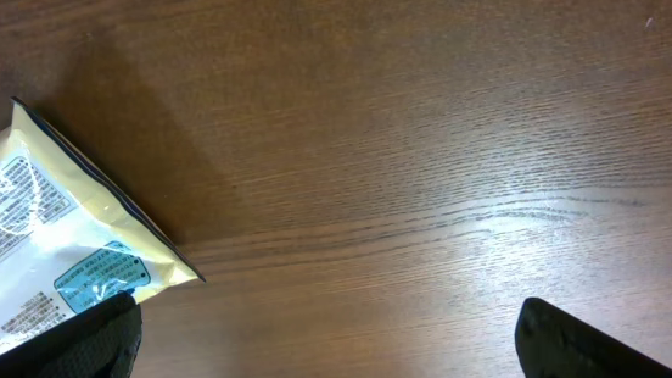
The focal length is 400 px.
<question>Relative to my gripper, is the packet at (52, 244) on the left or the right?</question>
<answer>left</answer>
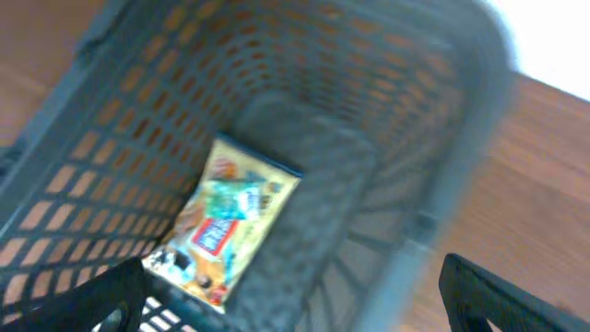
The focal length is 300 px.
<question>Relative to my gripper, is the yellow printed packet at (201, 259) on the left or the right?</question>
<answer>left</answer>
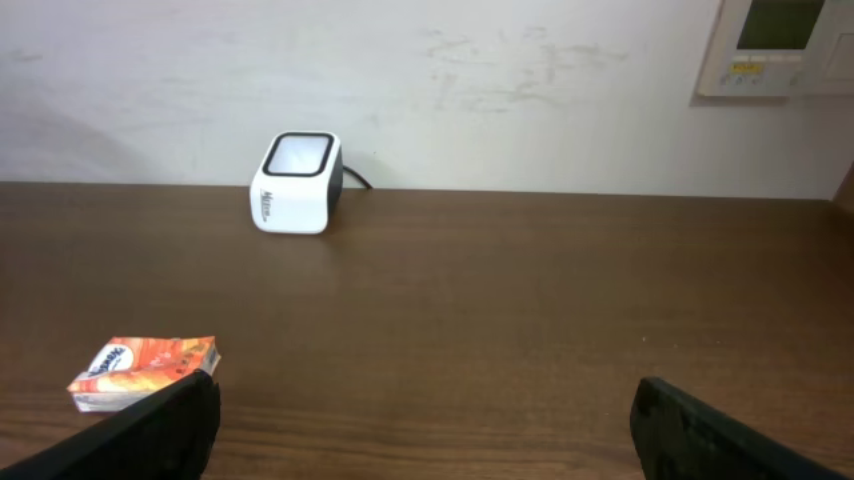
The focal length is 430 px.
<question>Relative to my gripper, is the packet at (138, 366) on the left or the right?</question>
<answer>left</answer>
